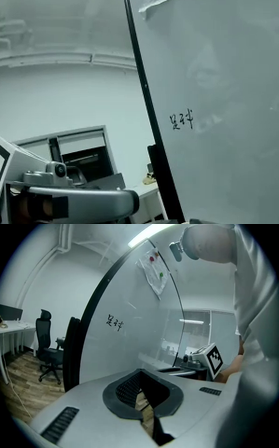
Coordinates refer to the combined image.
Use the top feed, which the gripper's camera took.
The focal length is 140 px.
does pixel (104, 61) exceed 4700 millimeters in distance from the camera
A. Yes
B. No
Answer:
B
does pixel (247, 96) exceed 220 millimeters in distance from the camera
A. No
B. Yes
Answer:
A
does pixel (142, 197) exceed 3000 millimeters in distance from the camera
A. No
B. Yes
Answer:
A
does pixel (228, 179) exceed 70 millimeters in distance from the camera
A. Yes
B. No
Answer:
A
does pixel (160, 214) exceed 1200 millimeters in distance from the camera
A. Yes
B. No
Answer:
A
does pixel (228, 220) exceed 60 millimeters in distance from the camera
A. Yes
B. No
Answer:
A
